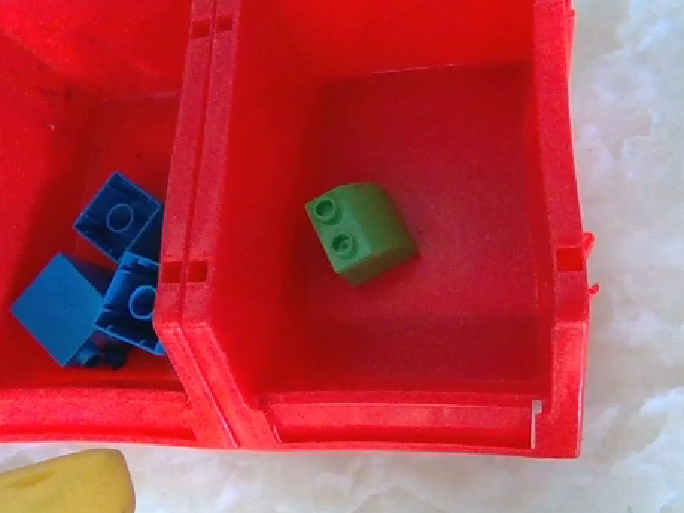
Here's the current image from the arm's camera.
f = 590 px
Input: Moving a pointer rightward across the image, is the green block at pixel [365, 237] reached after the blue lego at pixel [57, 307]?
a: yes b: no
Output: a: yes
Input: If a person looks straight into the lens, is the green block at pixel [365, 237] on their right side relative to the blue brick at pixel [124, 319]?
a: yes b: no
Output: b: no
